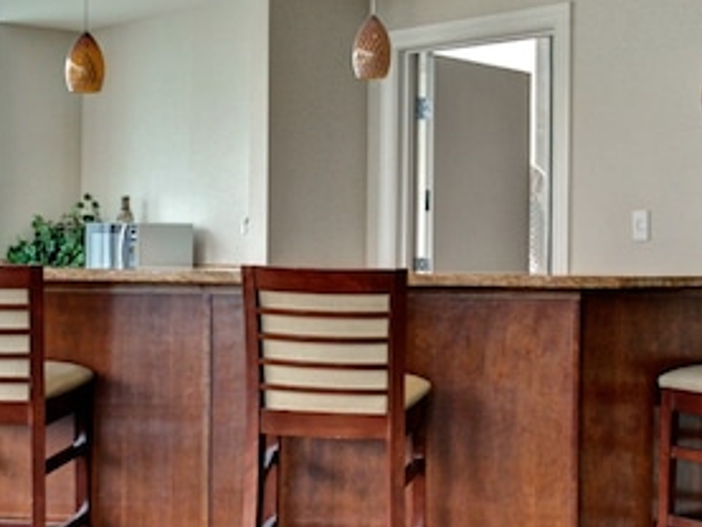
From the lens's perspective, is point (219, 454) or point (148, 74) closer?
point (219, 454)

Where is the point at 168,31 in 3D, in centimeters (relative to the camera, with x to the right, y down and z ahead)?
(-104, -132, 715)

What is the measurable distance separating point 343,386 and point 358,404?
6 centimetres

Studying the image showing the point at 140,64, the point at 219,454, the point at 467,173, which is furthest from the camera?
the point at 140,64

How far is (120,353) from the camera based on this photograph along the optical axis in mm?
3516

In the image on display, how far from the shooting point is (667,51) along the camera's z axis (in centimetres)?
505

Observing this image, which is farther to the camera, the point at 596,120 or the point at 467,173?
the point at 467,173

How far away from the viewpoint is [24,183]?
7497mm

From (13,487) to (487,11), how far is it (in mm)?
3154

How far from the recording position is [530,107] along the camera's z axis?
22.0 ft

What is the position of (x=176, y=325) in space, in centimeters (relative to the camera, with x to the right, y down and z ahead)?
(-49, 17, 350)

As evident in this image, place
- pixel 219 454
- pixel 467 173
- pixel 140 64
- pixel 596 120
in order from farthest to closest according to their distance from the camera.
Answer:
pixel 140 64
pixel 467 173
pixel 596 120
pixel 219 454

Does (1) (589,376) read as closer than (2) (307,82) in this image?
Yes

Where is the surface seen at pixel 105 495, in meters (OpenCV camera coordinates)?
(-0.69, 0.65, 3.52)

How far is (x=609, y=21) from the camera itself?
5.23m

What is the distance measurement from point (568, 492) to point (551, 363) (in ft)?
1.16

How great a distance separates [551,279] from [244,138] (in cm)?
359

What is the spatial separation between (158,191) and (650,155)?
309 cm

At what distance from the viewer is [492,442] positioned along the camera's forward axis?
351 cm

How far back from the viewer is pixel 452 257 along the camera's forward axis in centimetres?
613

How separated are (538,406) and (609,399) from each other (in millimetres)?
237

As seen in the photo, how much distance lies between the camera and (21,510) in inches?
137

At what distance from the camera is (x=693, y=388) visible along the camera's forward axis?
3653 mm
